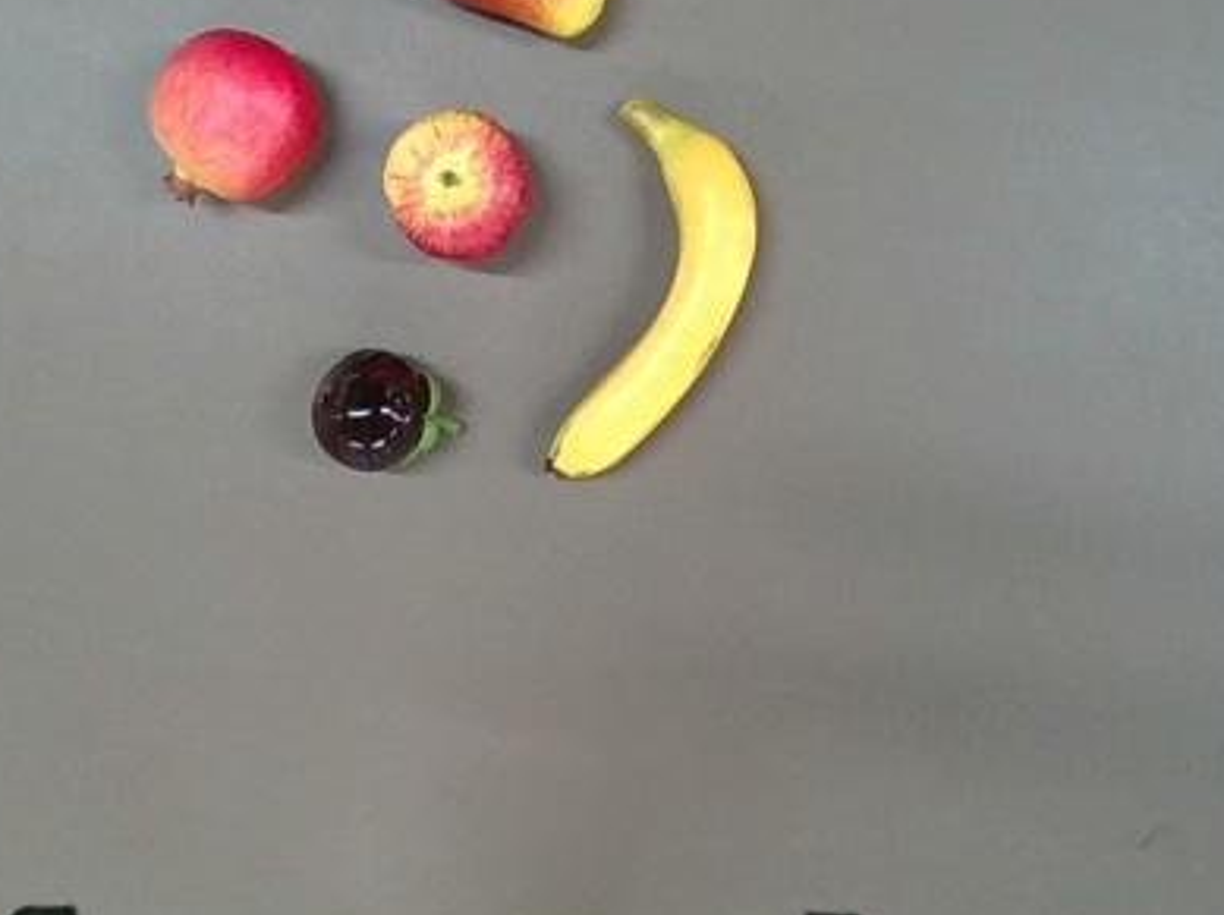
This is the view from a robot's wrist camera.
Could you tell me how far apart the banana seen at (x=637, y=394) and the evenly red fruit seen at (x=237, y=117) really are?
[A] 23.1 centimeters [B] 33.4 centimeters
A
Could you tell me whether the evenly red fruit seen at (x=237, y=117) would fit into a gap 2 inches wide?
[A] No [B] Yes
A
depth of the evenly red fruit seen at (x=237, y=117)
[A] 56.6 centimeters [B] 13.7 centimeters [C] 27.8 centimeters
A
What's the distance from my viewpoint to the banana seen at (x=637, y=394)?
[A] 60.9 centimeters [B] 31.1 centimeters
A
